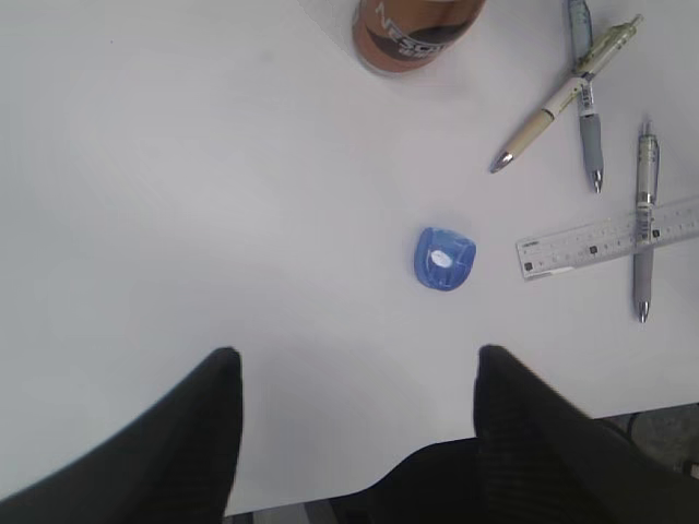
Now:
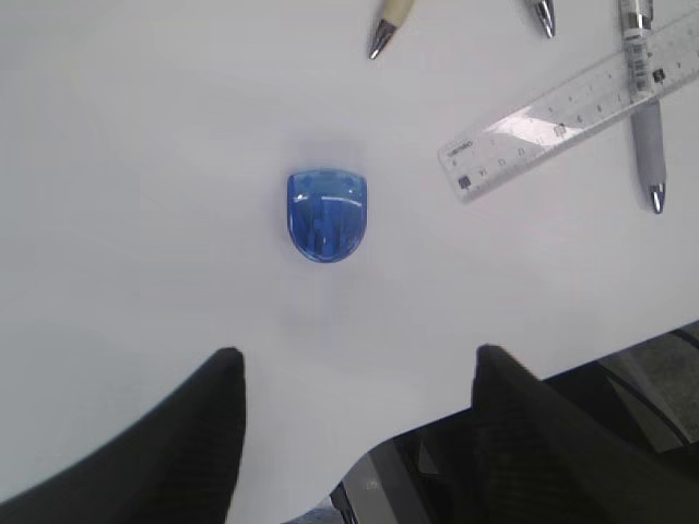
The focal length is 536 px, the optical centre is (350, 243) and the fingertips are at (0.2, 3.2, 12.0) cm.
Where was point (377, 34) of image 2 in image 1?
[499, 160]
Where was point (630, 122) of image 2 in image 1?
[632, 258]
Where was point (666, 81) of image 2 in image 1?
[660, 238]
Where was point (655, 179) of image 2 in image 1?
[644, 299]
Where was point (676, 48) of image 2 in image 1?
[668, 220]
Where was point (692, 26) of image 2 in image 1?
[679, 210]
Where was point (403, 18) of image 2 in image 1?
[518, 154]
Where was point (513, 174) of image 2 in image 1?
[560, 270]
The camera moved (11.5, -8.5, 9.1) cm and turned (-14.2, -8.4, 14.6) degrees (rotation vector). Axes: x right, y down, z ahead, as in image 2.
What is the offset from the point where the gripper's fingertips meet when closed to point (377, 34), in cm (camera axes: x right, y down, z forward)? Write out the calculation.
Match in image 1: (499, 160)
Lens distortion: small
Corrected for the turn = (499, 160) rotated by (14.2, 8.4, -14.6) degrees = (556, -44)
Parallax in x = 556 - 377 = 179 px
Pixels from centre = 556 - 350 = 206 px
Depth = (focal length · move right - pixels from centre · move ahead) / parallax = (536 · 11.5 - 206 · 9.1) / 179 = (6164 - 1874.6) / 179 = 4289.4 / 179 = 24.0 cm
Right of the camera = (x - centre x) · depth / focal length = (377 - 350) · 24.0 / 536 = 1.2 cm
Down from the camera = (y - centre y) · depth / focal length = (34 - 243) · 24.0 / 536 = -9.4 cm
From the fingertips = (right, down, depth) - fingertips = (1.2, -9.4, 24.0) - (0.2, 3.2, 12.0) = (1.0, -12.6, 12.0) cm
Would the fingertips close on that exact spot? no
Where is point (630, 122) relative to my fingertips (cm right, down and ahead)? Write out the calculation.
Match in image 1: (632, 258)
Lens distortion: small
Corrected for the turn = (632, 258) rotated by (14.2, 8.4, -14.6) degrees = (732, 25)
Parallax in x = 732 - 630 = 102 px
Pixels from centre = 732 - 350 = 382 px
Depth = (focal length · move right - pixels from centre · move ahead) / parallax = (536 · 11.5 - 382 · 9.1) / 102 = (6164 - 3476.2) / 102 = 2687.8 / 102 = 26.4 cm
Right of the camera = (x - centre x) · depth / focal length = (630 - 350) · 26.4 / 536 = 13.8 cm
Down from the camera = (y - centre y) · depth / focal length = (122 - 243) · 26.4 / 536 = -6.0 cm
From the fingertips = (right, down, depth) - fingertips = (13.8, -6.0, 26.4) - (0.2, 3.2, 12.0) = (13.6, -9.2, 14.4) cm
Would the fingertips close on that exact spot? no
